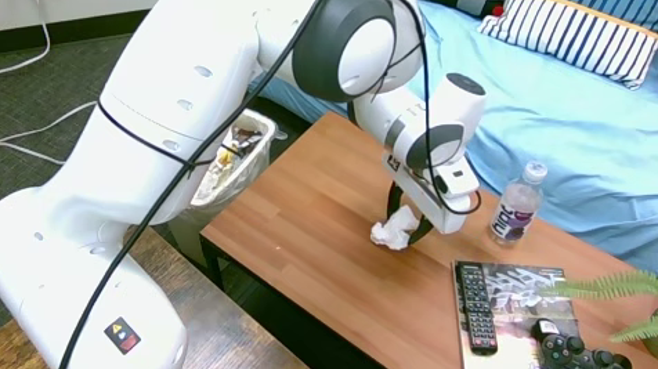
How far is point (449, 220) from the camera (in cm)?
89.2
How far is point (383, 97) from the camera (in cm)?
83.2
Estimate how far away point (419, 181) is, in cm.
95.6
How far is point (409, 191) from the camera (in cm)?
98.0
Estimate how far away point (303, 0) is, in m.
0.45
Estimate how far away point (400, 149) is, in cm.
80.5
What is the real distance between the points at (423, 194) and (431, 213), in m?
0.04
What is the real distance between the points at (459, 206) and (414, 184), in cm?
10.2
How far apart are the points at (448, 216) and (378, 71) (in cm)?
50.8
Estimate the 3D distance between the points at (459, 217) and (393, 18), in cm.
53.6
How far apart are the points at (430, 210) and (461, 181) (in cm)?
8.5
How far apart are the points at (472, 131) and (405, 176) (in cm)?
16.9
